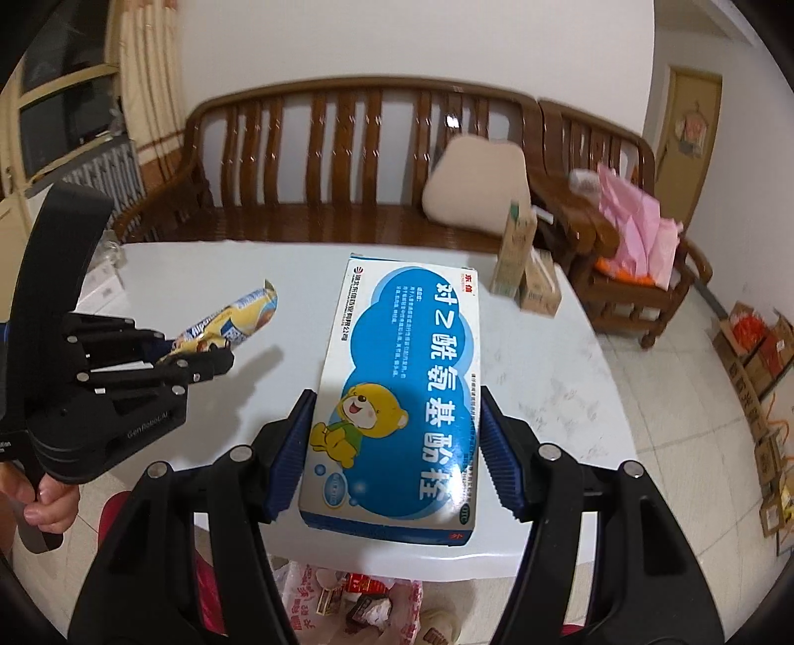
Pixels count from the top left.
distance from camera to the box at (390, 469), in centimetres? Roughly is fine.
9
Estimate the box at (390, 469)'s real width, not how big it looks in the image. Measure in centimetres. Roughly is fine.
6
